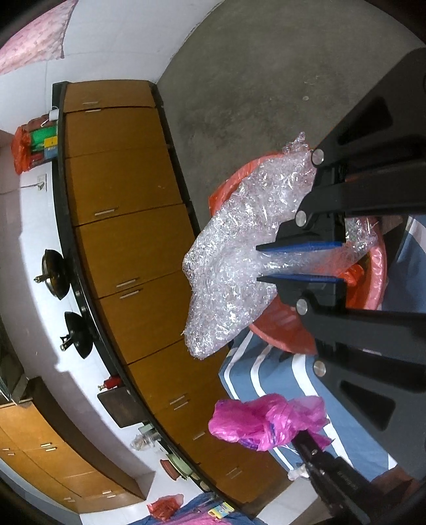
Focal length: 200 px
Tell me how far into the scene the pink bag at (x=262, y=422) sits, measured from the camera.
0.137 metres
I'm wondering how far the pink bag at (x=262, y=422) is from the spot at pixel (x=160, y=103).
1.779 metres
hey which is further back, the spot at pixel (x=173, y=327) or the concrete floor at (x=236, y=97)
the spot at pixel (x=173, y=327)
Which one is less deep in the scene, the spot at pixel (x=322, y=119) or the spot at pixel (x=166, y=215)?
the spot at pixel (x=322, y=119)
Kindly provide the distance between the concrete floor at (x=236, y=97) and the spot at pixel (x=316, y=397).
1.060 metres
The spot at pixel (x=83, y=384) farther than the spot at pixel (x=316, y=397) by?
1.002 metres
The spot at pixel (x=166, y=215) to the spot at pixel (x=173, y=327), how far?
0.634 metres
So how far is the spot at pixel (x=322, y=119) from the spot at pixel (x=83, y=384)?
2.143 metres
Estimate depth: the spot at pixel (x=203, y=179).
1.078 metres
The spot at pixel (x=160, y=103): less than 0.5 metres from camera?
no
